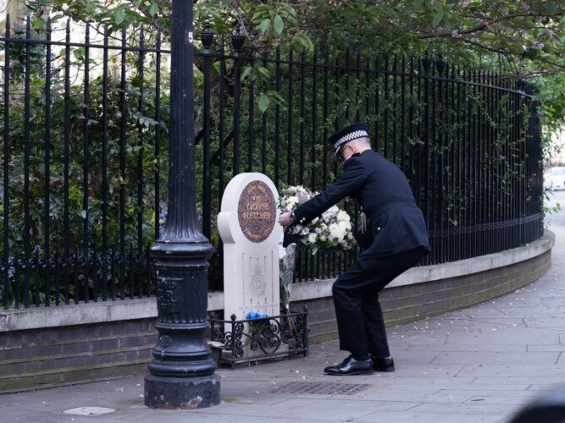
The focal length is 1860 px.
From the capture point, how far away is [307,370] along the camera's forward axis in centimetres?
1418

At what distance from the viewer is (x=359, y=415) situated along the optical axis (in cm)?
1062

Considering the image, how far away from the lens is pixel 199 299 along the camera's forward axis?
37.9 ft

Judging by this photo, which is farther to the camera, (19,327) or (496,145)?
(496,145)

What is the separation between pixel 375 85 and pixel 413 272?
2.09m

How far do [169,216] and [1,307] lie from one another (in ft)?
6.29

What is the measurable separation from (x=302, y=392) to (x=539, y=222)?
53.5 ft

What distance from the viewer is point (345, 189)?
1344 cm

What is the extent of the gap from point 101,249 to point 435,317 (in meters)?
6.27

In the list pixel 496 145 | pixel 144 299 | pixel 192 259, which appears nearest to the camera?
pixel 192 259

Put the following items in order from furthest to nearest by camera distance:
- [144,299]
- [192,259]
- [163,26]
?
[163,26] > [144,299] > [192,259]

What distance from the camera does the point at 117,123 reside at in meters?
14.5

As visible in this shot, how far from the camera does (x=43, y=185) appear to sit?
559 inches

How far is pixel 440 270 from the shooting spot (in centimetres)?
1970

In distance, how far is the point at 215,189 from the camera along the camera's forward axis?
16.9 meters

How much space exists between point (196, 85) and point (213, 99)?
4.10 ft

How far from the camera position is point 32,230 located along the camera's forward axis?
14104mm

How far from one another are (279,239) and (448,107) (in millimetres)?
5924

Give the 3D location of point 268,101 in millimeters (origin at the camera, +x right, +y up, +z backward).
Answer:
(-117, 896, -15056)

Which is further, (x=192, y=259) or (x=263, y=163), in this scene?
(x=263, y=163)

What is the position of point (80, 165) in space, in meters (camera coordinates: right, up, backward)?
(-1.57, 0.36, -14.40)

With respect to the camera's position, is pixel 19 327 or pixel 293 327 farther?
pixel 293 327

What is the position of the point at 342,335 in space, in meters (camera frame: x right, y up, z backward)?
(0.44, -0.91, -13.59)
